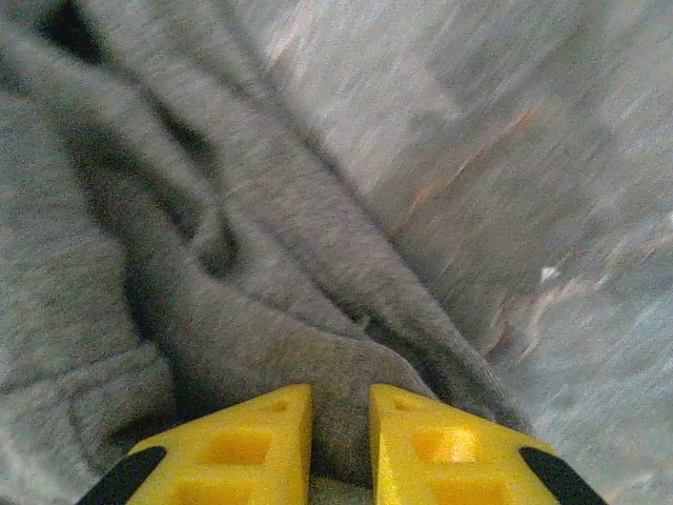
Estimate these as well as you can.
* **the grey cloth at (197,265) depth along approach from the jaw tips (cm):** 2.1
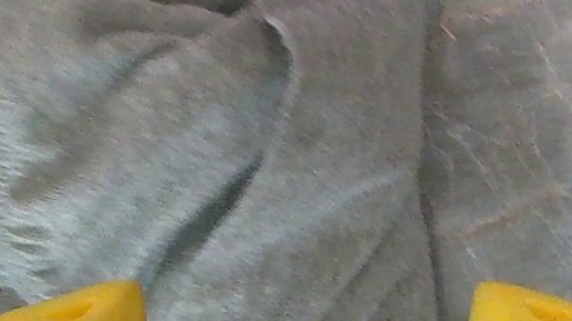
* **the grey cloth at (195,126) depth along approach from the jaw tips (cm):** 4.5
